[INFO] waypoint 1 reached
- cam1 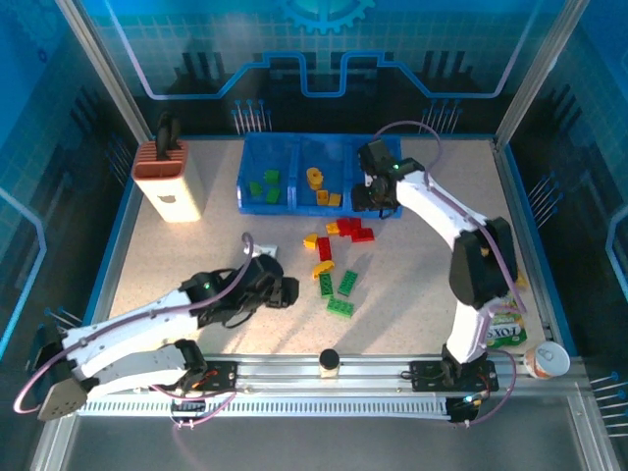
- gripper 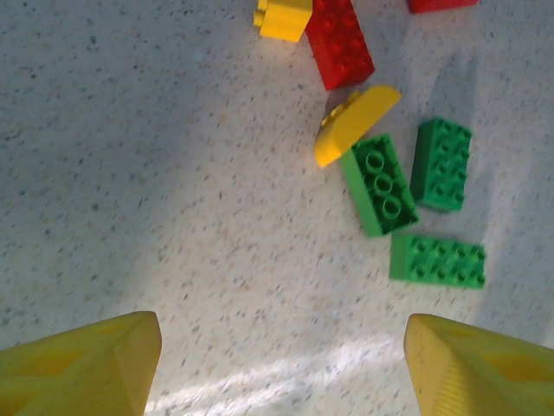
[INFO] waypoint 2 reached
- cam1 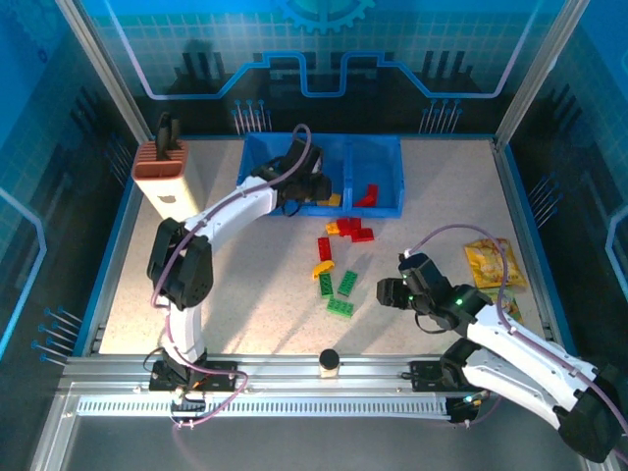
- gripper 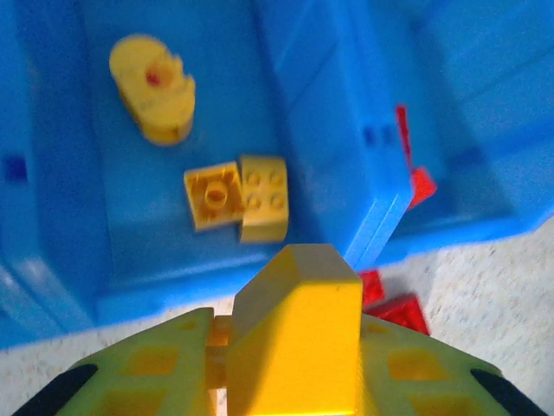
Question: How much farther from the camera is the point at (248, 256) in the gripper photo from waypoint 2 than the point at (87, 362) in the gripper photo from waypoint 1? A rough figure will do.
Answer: 18 cm

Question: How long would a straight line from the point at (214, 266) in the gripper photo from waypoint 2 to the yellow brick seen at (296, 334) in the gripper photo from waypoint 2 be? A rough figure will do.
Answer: 18 cm

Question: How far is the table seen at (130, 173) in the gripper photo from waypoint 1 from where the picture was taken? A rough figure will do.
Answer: 20 cm

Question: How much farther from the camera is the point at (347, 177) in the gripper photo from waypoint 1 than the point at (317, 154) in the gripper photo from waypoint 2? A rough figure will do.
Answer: 3 cm

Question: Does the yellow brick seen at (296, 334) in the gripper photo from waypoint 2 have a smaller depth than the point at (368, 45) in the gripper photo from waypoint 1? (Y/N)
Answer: Y

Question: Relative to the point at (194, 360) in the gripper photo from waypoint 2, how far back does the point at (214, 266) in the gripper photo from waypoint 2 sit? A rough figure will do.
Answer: 17 cm

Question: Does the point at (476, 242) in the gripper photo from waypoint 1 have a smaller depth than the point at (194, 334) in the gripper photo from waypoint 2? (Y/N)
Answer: N

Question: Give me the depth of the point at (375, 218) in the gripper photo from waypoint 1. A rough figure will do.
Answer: 21 cm

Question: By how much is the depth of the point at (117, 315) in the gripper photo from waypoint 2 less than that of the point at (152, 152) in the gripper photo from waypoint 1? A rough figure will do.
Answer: 4 cm

